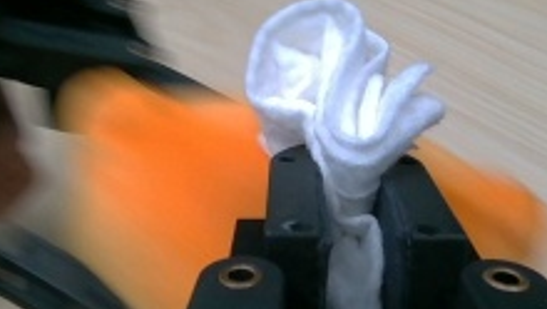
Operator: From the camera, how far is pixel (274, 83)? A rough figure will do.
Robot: 11 centimeters from the camera.
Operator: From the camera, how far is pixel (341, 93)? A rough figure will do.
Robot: 10 centimeters from the camera.
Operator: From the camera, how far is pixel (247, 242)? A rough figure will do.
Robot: 8 centimeters from the camera.
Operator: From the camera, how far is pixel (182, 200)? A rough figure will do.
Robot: 12 centimeters from the camera.
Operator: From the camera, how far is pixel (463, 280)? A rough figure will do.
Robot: 7 centimeters from the camera.
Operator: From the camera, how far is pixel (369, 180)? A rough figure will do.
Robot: 9 centimeters from the camera.
